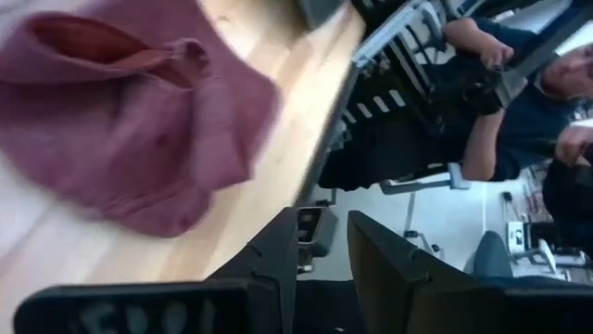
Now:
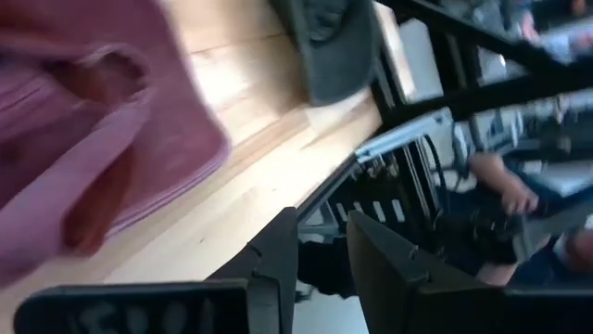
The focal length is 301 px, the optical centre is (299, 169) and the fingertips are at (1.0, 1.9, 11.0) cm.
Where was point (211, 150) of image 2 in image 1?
[267, 95]
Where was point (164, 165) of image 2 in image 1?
[245, 114]
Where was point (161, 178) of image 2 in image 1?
[250, 123]
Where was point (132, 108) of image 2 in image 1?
[215, 80]
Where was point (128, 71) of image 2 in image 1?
[189, 53]
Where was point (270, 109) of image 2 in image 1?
[282, 46]
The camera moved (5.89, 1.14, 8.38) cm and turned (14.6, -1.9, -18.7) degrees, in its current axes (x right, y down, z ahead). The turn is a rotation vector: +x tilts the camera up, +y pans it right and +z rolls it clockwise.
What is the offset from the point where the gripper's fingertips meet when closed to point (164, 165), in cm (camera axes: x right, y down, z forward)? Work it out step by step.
Same point in image 1: (245, 114)
Lens distortion: small
Corrected for the turn = (245, 114) rotated by (-14.6, 1.9, 18.7) degrees = (264, 178)
Disparity in x = 264 - 164 = 100 px
Pixels from centre = 264 - 299 = -35 px
Depth = (focal length * move right - pixels from centre * move ahead) / disparity = (301 * 5.89 - (-35) * 8.38) / 100 = (1772.89 - (-293.3)) / 100 = 2066.19 / 100 = 20.7 cm
Right of the camera = (x - centre x) * depth / focal length = (164 - 299) * 20.7 / 301 = -9.3 cm
Down from the camera = (y - centre y) * depth / focal length = (165 - 169) * 20.7 / 301 = -0.3 cm
From the fingertips = (right, down, depth) - fingertips = (-9.3, -0.3, 20.7) - (1.0, 1.9, 11.0) = (-10.3, -2.2, 9.7) cm
Would the fingertips close on that exact spot? no
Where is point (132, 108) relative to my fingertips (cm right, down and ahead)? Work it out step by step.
Same point in image 1: (215, 80)
Lens distortion: small
Corrected for the turn = (215, 80) rotated by (-14.6, 1.9, 18.7) degrees = (248, 139)
Disparity in x = 248 - 132 = 116 px
Pixels from centre = 248 - 299 = -51 px
Depth = (focal length * move right - pixels from centre * move ahead) / disparity = (301 * 5.89 - (-51) * 8.38) / 116 = (1772.89 - (-427.38)) / 116 = 2200.27 / 116 = 19.0 cm
Right of the camera ~ -10.7 cm
Down from the camera ~ -3.9 cm
From the fingertips = (right, down, depth) - fingertips = (-10.7, -3.9, 19.0) - (1.0, 1.9, 11.0) = (-11.7, -5.8, 8.0) cm
Would the fingertips close on that exact spot? no
